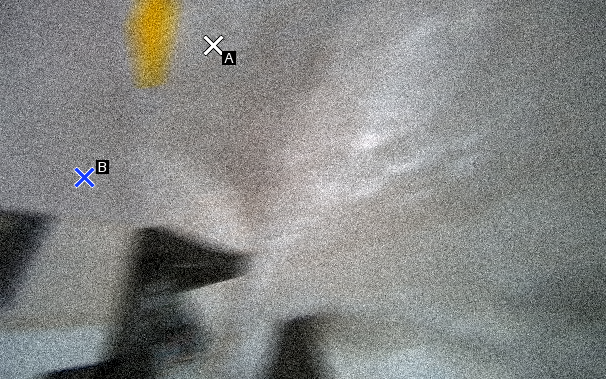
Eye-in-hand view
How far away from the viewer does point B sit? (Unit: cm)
52.1 centimeters.
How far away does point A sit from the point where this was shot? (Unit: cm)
23.0 centimeters.
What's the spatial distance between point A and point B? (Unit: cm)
52.8 centimeters.
